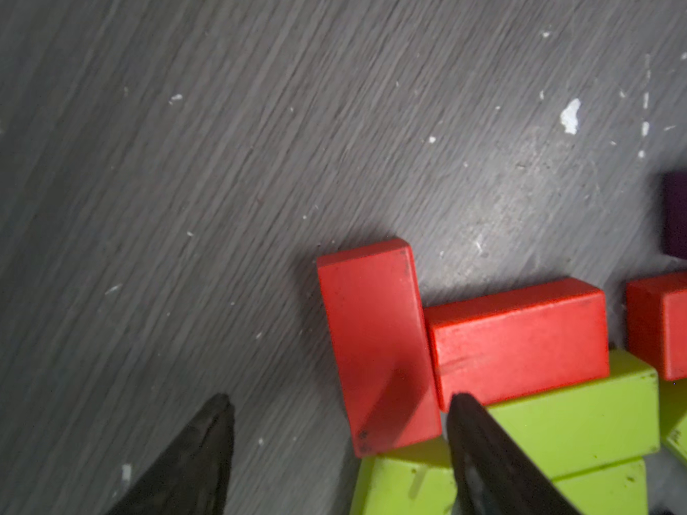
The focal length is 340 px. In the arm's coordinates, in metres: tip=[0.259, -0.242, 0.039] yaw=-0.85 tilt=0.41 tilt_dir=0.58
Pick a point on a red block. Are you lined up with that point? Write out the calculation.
Red block: at (378, 341)
Where the gripper would land: (332, 372)
Error right in the image: about 0.013 m
Error up in the image: about 0.015 m
Image right, in the arm's axes = (cos(yaw), sin(yaw)) = (cos(-0.85), sin(-0.85)) = (0.660, -0.751)
Image up, in the arm's axes = (-sin(yaw), cos(yaw)) = (0.751, 0.660)
Move = error right * image right + error up * image up = 0.013 * (0.660, -0.751) + 0.015 * (0.751, 0.660) = (0.020, 0.000) m
New position = tip + move = (0.259, -0.242) + (0.020, 0.000) = (0.279, -0.242) m
Length of the move = sqrt(0.020^2 + 0.000^2) = 0.02000 m
Lined up (within 0.02 m)? 0.02000 >= 0.02, so no
